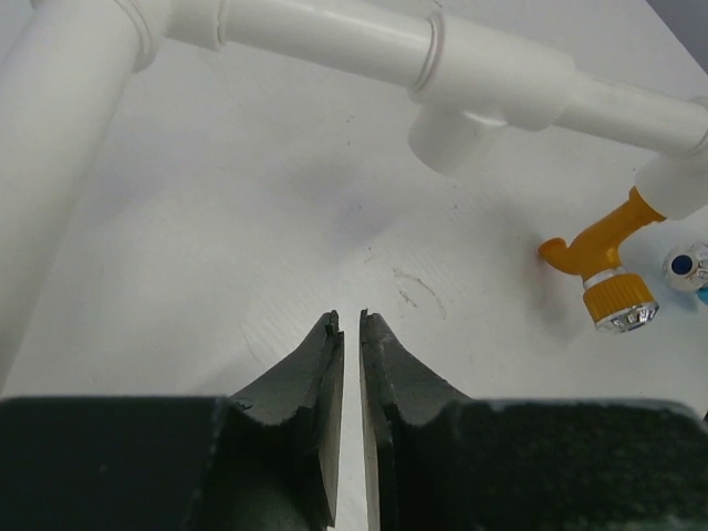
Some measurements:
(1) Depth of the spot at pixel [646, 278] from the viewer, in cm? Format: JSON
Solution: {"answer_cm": 37.3}
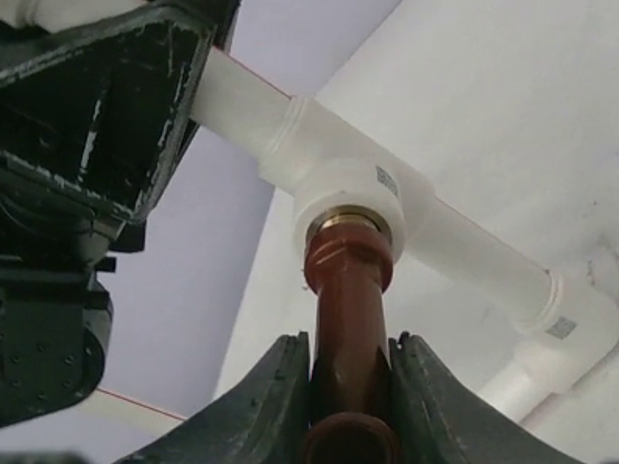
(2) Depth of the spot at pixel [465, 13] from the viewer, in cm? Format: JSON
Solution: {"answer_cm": 57.5}
